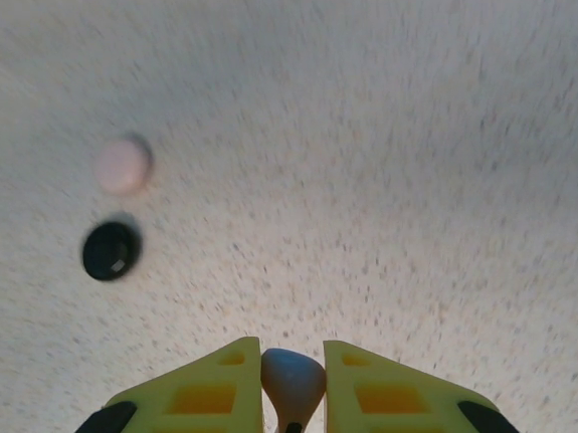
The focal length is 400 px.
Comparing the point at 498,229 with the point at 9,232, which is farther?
the point at 9,232

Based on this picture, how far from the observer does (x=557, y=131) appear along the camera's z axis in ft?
0.836

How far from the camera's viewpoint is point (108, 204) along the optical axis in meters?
0.337

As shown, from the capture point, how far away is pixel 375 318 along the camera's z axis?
261mm

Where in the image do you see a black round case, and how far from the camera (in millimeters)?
(111, 250), 305 millimeters

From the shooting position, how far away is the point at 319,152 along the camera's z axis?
296 millimetres

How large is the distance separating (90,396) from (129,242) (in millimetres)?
123

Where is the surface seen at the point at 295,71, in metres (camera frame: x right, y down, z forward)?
(0.005, -0.116, 0.315)

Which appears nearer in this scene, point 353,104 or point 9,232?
point 353,104

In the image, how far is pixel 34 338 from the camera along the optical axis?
329mm

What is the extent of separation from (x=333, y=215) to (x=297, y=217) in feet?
0.088

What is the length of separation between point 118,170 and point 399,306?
241 mm

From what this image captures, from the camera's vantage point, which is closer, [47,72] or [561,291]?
[561,291]

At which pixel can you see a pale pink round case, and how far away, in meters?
(124, 164), 0.318 meters

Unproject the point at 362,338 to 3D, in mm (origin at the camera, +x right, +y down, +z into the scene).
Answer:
(49, 81, 260)

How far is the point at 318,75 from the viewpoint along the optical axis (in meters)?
0.309

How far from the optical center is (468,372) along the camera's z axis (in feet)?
0.786

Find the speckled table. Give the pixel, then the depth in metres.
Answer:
(418,172), 0.273 metres

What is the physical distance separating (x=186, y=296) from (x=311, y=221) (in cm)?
11.1

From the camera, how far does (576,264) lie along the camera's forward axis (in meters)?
0.236
